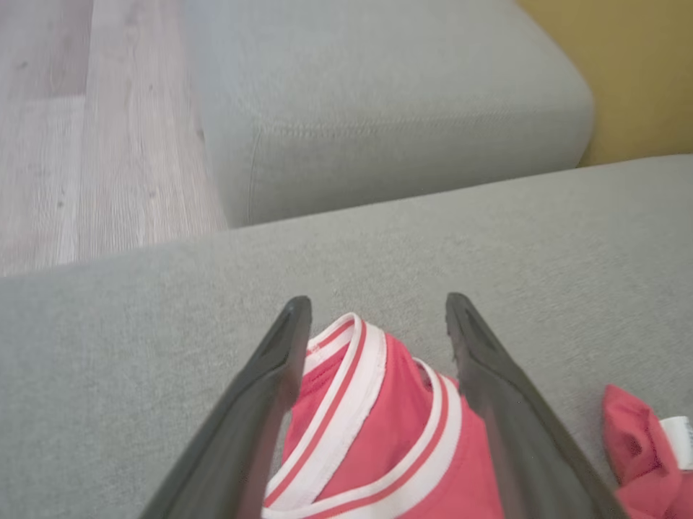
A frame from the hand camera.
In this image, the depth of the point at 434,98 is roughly 419 millimetres.
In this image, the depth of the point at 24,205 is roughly 672 millimetres.
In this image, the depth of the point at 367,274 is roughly 242 millimetres.
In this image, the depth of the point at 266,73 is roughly 398 millimetres.
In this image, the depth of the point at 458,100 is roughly 426 millimetres.
